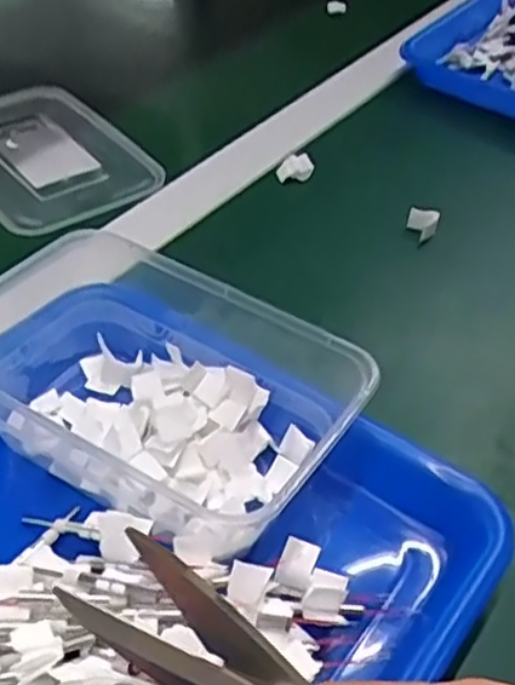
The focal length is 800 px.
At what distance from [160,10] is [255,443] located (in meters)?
0.59

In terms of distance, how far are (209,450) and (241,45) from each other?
2.019 feet

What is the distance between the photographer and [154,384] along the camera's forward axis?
36.2cm

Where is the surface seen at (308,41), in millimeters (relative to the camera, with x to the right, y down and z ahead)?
(50, -294, 806)

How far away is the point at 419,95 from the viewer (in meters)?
0.67

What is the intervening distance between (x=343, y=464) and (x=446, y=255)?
0.663 feet

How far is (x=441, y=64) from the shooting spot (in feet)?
2.13

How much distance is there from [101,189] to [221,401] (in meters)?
0.23

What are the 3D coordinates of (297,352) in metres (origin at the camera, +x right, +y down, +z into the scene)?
(0.018, 0.005, 0.370)

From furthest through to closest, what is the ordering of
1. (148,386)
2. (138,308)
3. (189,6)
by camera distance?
(189,6) > (138,308) > (148,386)

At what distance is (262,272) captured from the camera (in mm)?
560

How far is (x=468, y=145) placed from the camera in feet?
1.98

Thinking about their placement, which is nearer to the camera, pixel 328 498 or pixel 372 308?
pixel 328 498

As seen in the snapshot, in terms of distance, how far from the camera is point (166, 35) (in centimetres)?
82.1

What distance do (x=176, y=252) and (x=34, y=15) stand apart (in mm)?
417

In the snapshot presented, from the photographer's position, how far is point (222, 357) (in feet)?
1.25

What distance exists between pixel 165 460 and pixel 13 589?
85mm

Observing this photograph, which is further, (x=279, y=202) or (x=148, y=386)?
(x=279, y=202)

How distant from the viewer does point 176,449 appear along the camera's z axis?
34.2 cm

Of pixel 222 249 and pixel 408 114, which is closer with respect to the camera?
pixel 222 249

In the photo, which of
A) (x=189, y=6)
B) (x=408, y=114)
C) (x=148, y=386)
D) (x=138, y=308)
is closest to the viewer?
(x=148, y=386)

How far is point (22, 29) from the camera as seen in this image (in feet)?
2.79

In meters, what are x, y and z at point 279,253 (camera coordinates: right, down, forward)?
(0.015, -0.061, 0.553)
